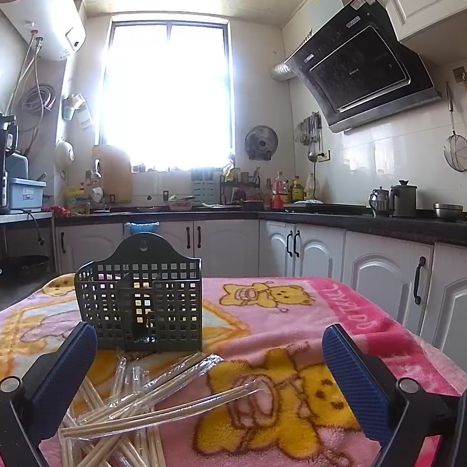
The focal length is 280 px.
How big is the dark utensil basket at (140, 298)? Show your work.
True span ≈ 17.5 cm
Edge pixels: (138, 233), (138, 351)
Span in pixels = 351 − 233 = 118 px
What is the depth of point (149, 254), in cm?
41.8
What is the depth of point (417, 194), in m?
1.056
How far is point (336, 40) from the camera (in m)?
1.034
